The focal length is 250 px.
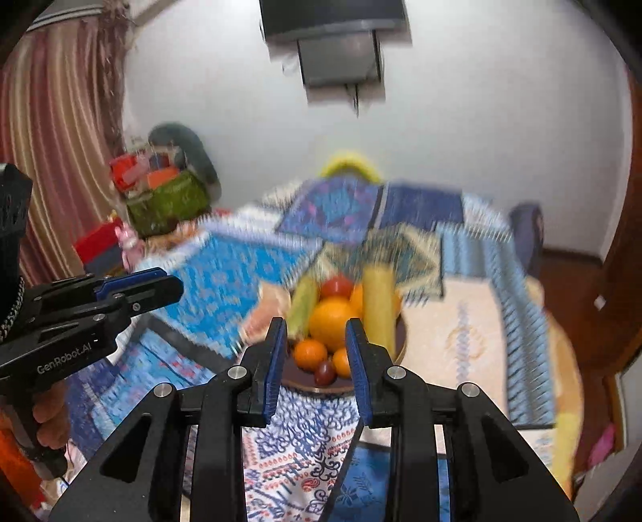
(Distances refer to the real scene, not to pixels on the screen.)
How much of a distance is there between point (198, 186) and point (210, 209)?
0.241 metres

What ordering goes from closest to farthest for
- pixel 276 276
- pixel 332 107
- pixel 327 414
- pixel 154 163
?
pixel 327 414 → pixel 276 276 → pixel 332 107 → pixel 154 163

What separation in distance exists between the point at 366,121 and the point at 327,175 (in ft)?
1.257

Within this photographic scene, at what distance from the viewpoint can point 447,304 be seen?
0.313m

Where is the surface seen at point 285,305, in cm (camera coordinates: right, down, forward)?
(-3.6, 5.1, 32.1)

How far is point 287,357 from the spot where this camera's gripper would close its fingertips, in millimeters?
167

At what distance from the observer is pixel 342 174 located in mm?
1304

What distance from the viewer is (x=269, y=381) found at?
74mm

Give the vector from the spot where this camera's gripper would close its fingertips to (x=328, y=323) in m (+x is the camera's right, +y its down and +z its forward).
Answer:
(0.015, 0.024, 0.129)

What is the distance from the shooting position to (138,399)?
232mm

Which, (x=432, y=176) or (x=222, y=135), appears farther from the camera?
(x=222, y=135)

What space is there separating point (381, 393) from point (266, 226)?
0.512 m

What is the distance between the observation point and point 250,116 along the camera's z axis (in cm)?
123.9

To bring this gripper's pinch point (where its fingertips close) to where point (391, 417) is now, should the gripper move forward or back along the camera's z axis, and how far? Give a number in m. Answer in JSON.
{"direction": "back", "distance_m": 0.064}

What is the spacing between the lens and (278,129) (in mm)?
1255

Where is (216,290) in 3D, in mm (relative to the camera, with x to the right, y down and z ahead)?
(-162, 40, 396)

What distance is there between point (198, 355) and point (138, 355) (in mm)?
109

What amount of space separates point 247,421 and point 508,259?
19.81 inches

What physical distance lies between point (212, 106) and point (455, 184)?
5.013 feet

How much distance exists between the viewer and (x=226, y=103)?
1.212 meters

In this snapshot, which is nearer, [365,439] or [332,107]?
[365,439]

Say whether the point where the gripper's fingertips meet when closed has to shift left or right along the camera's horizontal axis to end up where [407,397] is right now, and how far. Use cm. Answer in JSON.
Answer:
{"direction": "right", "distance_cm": 2.8}

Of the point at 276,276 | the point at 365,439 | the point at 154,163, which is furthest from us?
the point at 154,163

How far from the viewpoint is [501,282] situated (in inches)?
13.50

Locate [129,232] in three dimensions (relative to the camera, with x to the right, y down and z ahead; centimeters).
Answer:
(-74.4, -13.6, 80.0)

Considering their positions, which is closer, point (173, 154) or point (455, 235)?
point (455, 235)

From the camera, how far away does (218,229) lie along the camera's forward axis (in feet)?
1.820
